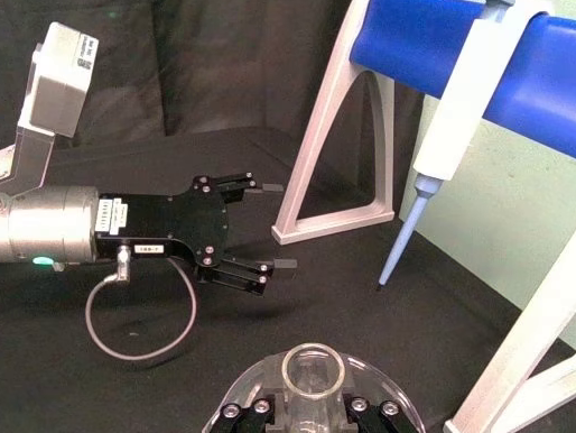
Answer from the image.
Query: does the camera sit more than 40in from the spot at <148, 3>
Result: no
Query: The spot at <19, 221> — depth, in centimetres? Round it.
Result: Roughly 29cm.
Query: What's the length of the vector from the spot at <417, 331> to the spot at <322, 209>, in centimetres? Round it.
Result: I'd say 23cm.
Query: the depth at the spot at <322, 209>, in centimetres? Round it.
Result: Estimated at 59cm.
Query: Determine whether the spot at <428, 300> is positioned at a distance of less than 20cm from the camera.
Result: no
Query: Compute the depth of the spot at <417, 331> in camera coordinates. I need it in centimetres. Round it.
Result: Its depth is about 41cm.
